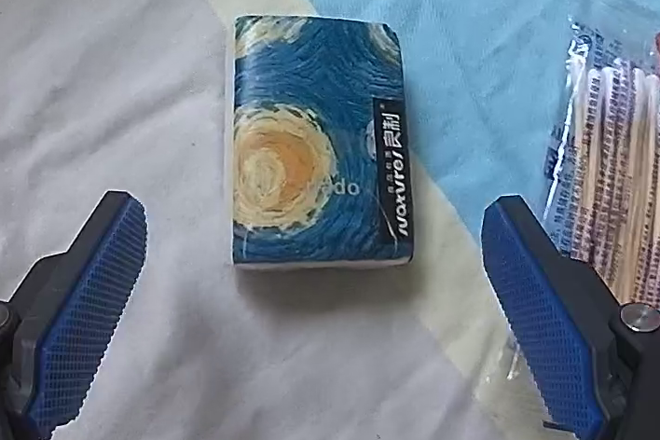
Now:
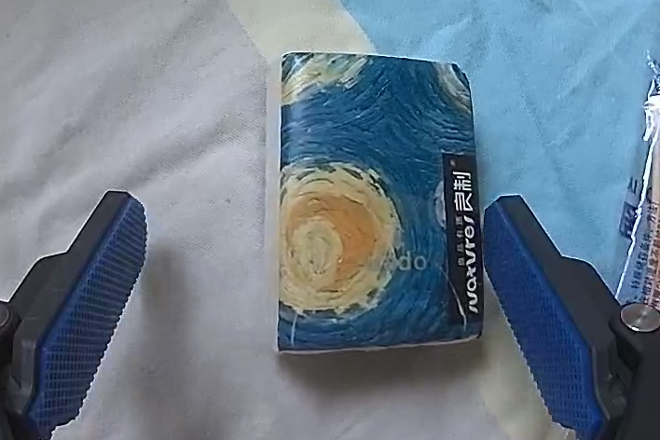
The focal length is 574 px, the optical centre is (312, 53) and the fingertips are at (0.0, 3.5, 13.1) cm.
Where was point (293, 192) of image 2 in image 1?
[244, 129]
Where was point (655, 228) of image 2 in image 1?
[576, 169]
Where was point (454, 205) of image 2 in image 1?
[383, 141]
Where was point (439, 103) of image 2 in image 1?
[370, 56]
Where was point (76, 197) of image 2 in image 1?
[62, 148]
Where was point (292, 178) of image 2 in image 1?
[243, 117]
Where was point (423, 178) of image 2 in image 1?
[355, 117]
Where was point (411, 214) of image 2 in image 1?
[345, 147]
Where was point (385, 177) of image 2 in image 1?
[322, 116]
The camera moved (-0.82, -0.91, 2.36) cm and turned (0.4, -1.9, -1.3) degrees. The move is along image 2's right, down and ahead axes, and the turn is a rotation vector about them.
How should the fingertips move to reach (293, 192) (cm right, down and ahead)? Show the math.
In image 1: (244, 129)
Lens distortion: small
Corrected for the turn = (244, 129) rotated by (-0.4, 1.9, 1.3) degrees = (261, 131)
Shift in y = 131 − 192 = -61 px
Pixels from centre = 131 − 53 = 78 px
Depth = (focal length × move down − pixels from centre × move ahead) ÷ shift = (574 × (-0.91) − 78 × 2.36) ÷ (-61) = (-522.34 − 184.08) ÷ (-61) = -706.42 ÷ (-61) = 11.6 cm
Right of the camera = (x − centre x) × depth ÷ focal length = (293 − 312) × 11.6 ÷ 574 = -0.4 cm
Down from the camera = (y − centre y) × depth ÷ focal length = (192 − 53) × 11.6 ÷ 574 = 2.8 cm
From the fingertips = (right, down, depth) − fingertips = (-0.4, 2.8, 11.6) − (0.0, 3.5, 13.1) = (-0.4, -0.7, -1.5) cm
Between the fingers? yes
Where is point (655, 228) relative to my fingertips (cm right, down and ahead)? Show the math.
In image 1: (576, 169)
Lens distortion: too large to triangulate
Estimated depth ≈ 12.8 cm
Right of the camera ≈ 9.1 cm
Down from the camera ≈ 4.7 cm
From the fingertips = (right, down, depth) − fingertips = (9.1, 4.7, 12.8) − (0.0, 3.5, 13.1) = (9.1, 1.2, -0.3) cm
Between the fingers? no
